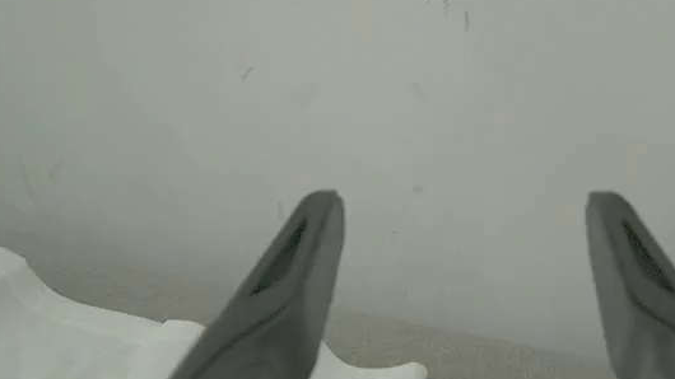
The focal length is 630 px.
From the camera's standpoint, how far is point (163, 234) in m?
0.662

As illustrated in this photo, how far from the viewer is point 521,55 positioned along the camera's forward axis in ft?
1.542

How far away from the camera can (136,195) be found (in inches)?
25.80

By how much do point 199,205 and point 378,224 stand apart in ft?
0.577

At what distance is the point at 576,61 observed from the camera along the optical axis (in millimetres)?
456

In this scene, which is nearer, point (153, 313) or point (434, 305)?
point (153, 313)

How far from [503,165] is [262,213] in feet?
0.761

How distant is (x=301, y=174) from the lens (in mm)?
581

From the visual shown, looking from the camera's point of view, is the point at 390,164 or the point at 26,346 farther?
the point at 390,164

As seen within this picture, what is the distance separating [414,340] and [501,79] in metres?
0.213

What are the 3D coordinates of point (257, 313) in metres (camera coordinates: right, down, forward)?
(-0.010, 0.016, 0.084)

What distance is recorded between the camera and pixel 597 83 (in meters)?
0.455

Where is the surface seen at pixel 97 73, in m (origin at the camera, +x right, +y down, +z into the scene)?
(-0.210, -0.105, 0.617)

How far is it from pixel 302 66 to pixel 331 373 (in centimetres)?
27.0

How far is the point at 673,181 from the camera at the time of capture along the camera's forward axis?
1.507ft

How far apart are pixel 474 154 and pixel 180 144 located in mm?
272

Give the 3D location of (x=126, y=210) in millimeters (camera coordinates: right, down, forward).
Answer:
(-200, 20, 667)

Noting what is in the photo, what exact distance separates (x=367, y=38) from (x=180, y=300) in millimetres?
242

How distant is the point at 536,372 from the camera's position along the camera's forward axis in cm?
38.5

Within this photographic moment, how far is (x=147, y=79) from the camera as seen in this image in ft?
1.973
